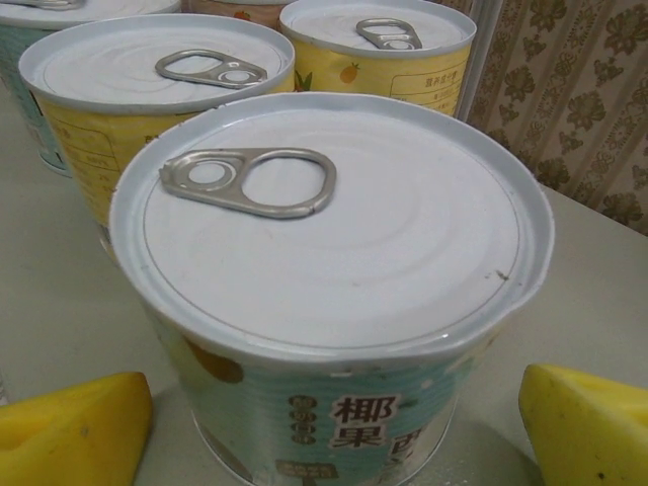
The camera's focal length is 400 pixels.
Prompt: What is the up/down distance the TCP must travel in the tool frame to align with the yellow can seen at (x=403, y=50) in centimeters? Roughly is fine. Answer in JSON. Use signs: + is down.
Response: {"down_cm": -7}

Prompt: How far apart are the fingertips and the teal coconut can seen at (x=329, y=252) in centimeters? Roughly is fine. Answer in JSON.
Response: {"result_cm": 5}

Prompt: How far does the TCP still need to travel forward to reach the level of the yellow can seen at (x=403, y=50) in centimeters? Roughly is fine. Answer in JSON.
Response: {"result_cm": 7}

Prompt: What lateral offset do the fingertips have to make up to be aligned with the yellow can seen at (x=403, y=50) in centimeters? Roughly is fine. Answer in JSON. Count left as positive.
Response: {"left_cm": -2}

